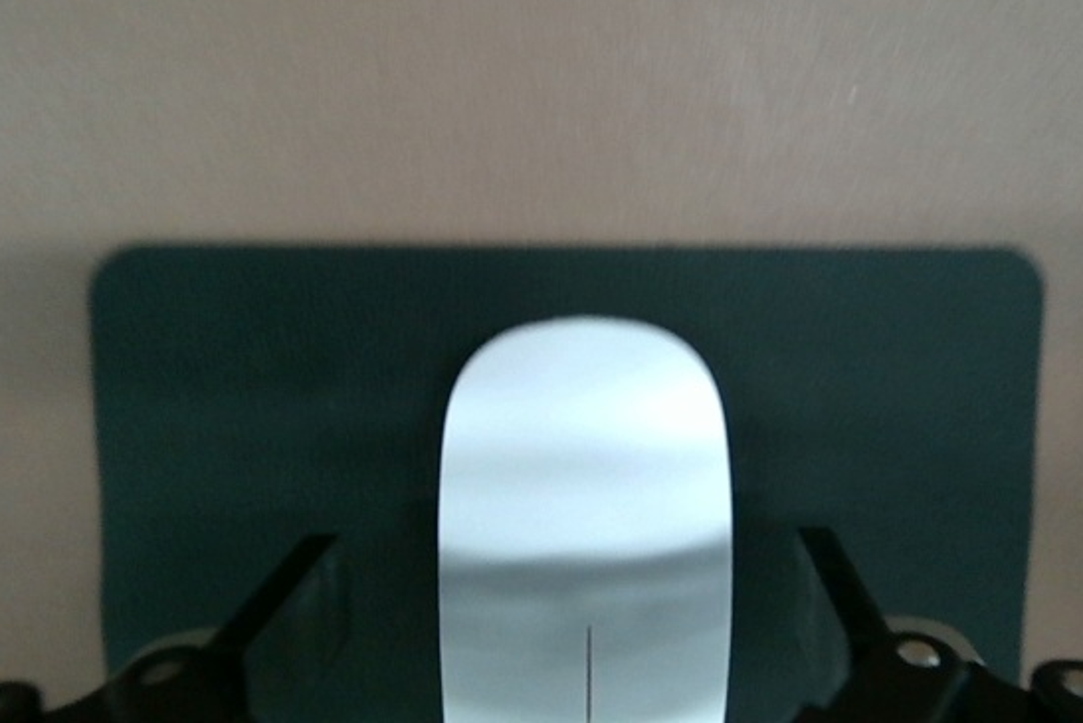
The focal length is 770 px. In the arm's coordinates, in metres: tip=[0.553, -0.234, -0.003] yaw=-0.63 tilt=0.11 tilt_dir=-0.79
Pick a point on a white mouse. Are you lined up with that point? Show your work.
White mouse: pixel (587, 508)
Going straight down, the gripper lands at: (573, 546)
Offset right in the image ≈ 0.003 m
Offset up in the image ≈ 0.010 m
Image right, in the arm's axes = (cos(yaw), sin(yaw)) = (cos(-0.63), sin(-0.63)) = (0.808, -0.589)
Image up, in the arm's axes = (-sin(yaw), cos(yaw)) = (0.589, 0.808)
Move = offset right × image right + offset up × image up = 0.003 × (0.808, -0.589) + 0.010 × (0.589, 0.808) = (0.008, 0.006) m
Goal = tip + move = (0.553, -0.234) + (0.008, 0.006) = (0.561, -0.228) m
Distance to move = √(0.008² + 0.006²) = 0.010 m
Lined up (within 0.02 m)? 0.010 < 0.02, so yes
